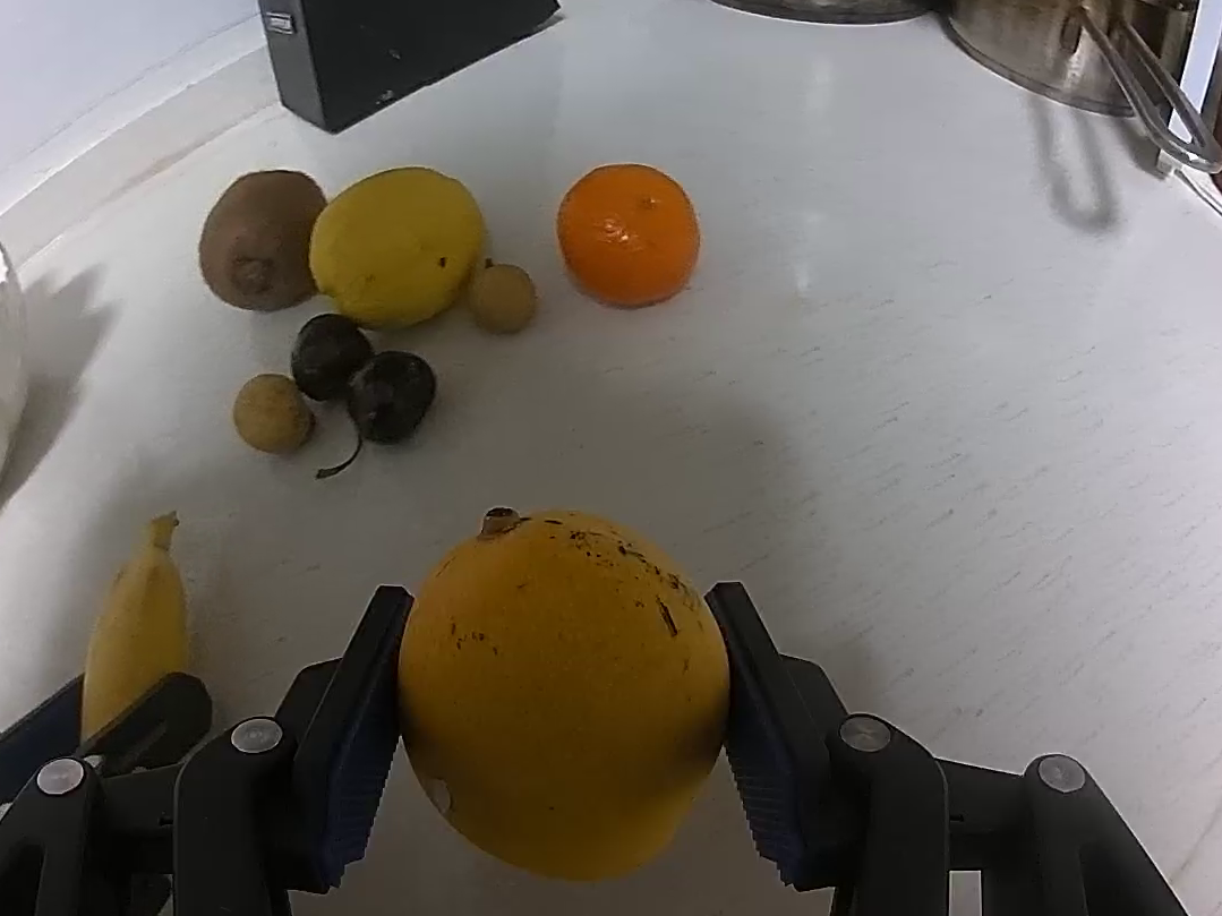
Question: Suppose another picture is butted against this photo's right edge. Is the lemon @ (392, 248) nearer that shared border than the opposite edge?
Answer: No

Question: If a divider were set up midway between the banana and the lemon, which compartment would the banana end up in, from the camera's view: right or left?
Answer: Left

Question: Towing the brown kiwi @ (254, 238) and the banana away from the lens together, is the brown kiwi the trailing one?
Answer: No

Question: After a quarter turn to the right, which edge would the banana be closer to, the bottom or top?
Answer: Top

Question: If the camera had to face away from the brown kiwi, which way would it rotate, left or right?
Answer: Right

